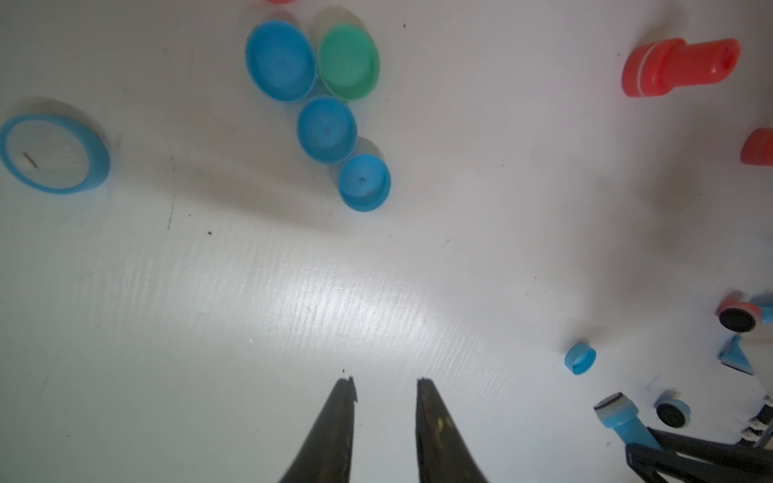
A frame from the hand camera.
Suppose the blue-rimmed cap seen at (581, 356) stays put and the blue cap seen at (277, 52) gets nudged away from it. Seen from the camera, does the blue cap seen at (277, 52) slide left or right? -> left
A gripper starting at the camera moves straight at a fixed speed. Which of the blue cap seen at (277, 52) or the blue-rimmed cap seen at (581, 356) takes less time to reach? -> the blue cap
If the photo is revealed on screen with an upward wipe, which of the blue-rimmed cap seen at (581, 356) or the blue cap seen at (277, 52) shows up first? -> the blue-rimmed cap
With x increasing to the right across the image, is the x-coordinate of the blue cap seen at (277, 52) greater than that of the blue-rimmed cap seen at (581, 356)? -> no
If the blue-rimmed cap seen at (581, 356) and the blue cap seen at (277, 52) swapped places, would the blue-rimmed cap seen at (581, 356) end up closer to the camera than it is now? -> yes
